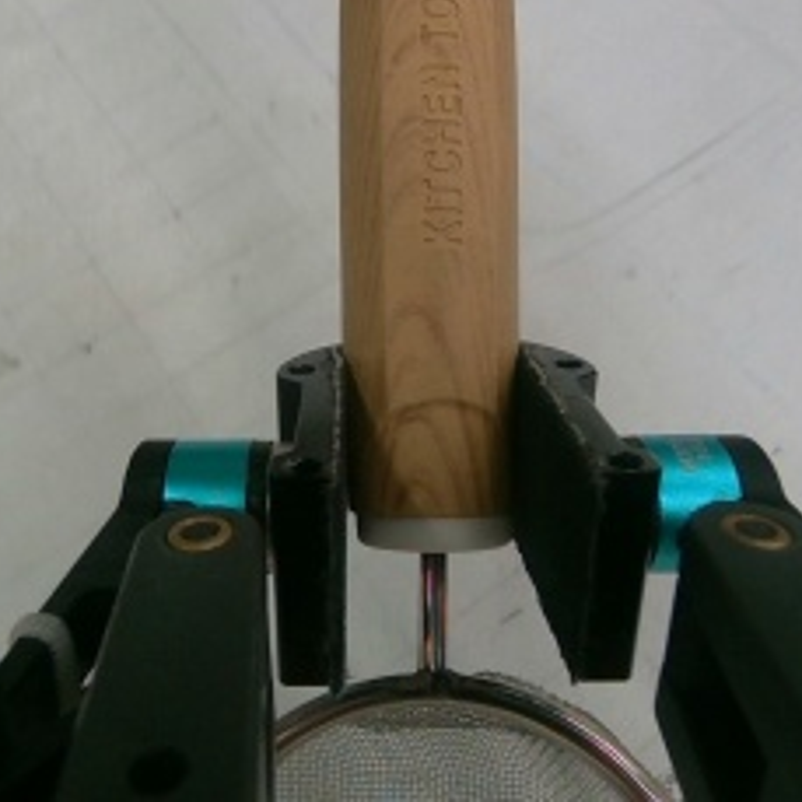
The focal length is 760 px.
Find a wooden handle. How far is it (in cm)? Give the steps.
Pixel: (425, 8)
Edge pixels: (344, 257), (516, 257)
Span in the image = 516 − 344 = 172 px
Actual span ≈ 2.2 cm
Depth = focal length × actual span ÷ span in the image = 760 × 2.2 ÷ 172 = 9.7 cm
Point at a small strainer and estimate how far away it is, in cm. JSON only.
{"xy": [439, 737], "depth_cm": 8.5}
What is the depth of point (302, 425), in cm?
8.4
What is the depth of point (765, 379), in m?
0.170
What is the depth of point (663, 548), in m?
0.075
